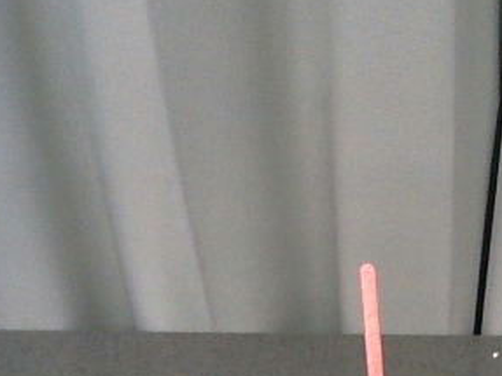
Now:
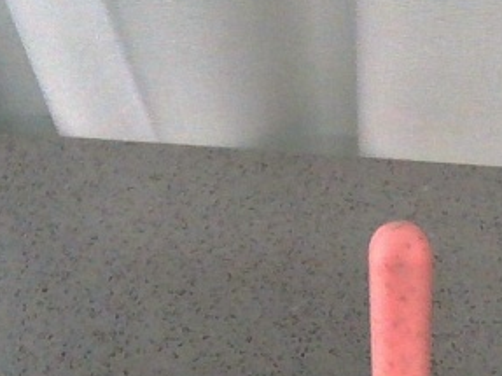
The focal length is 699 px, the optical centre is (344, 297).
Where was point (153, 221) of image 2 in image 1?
[216, 374]
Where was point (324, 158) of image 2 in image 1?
[322, 335]
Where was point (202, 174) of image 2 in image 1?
[244, 347]
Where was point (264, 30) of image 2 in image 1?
[284, 259]
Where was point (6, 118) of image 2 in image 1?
[106, 324]
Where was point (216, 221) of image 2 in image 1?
[256, 372]
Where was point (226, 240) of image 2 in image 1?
out of view
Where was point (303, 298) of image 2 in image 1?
out of view
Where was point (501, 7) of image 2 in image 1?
[420, 239]
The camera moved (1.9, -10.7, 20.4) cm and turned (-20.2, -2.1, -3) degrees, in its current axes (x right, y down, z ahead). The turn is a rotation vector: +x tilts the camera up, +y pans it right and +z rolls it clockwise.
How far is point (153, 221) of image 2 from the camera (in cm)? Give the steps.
Match in image 1: (216, 374)
Lens distortion: small
Corrected for the turn = (216, 374) rotated by (20.2, 2.1, 3) degrees = (242, 118)
Parallax in y = 118 - 221 = -103 px
Pixels from centre = 118 - 297 = -179 px
Depth = (focal length * move down - pixels from centre * move ahead) / parallax = (699 * (-10.7) - (-179) * 20.4) / (-103) = (-7479.3 - (-3651.6)) / (-103) = -3827.7 / (-103) = 37.2 cm
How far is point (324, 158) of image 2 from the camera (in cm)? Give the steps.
Match in image 1: (322, 335)
Lens distortion: small
Corrected for the turn = (322, 335) rotated by (20.2, 2.1, 3) degrees = (352, 82)
Parallax in y = 82 - 158 = -76 px
Pixels from centre = 82 - 297 = -215 px
Depth = (focal length * move down - pixels from centre * move ahead) / parallax = (699 * (-10.7) - (-215) * 20.4) / (-76) = (-7479.3 - (-4386)) / (-76) = -3093.3 / (-76) = 40.7 cm
